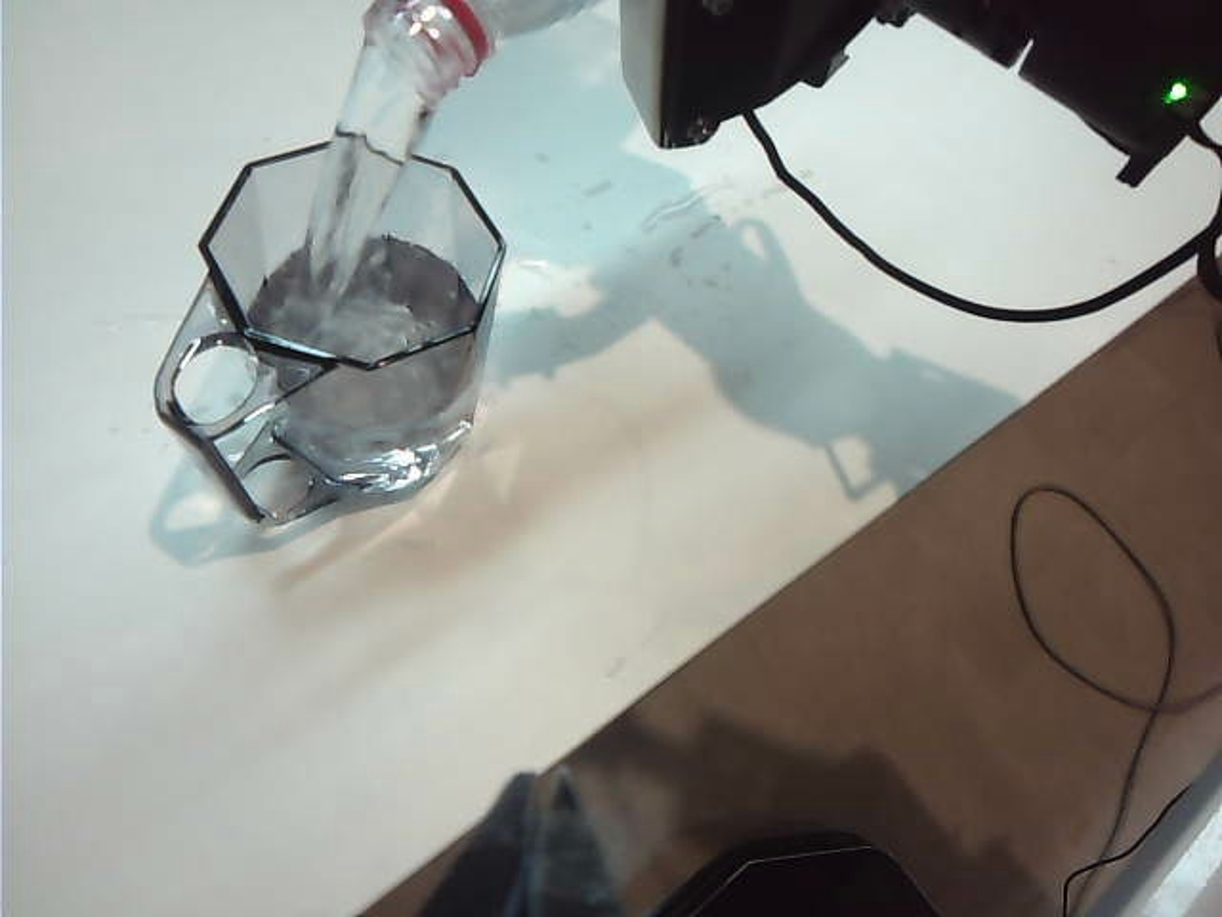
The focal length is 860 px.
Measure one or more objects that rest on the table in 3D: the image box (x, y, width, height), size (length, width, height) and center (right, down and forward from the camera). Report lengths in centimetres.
clear glass mug: [155, 143, 351, 380]; [10.0, 8.4, 10.1]; [-9.0, -3.6, 28.7] cm

